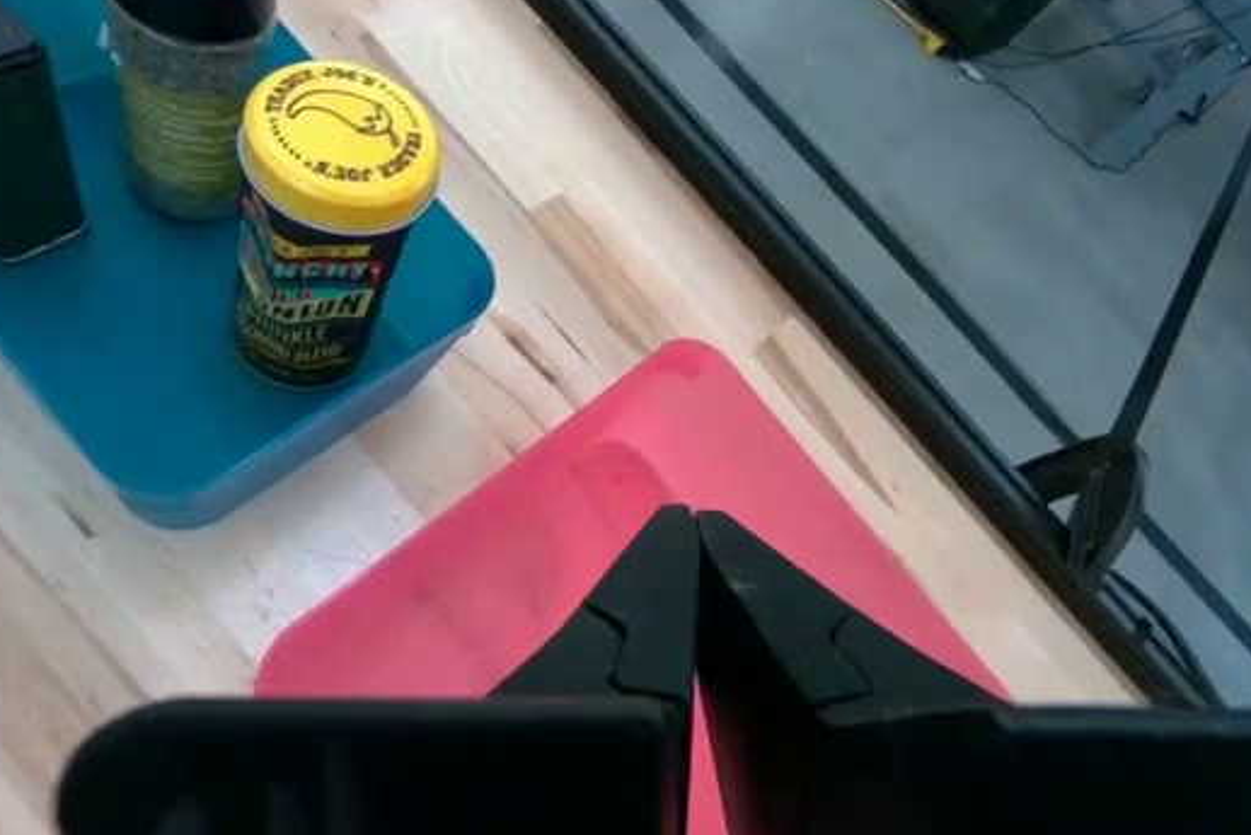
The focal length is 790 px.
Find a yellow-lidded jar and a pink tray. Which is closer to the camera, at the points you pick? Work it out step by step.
Yellow-lidded jar: pixel (339, 136), depth ≈ 19.8 cm
Pink tray: pixel (446, 613), depth ≈ 27.4 cm
Comparison: 19.8 < 27.4
Closer to the camera: yellow-lidded jar
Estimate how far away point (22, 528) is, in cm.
23.0
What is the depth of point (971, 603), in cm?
38.3
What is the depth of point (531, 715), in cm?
3.5
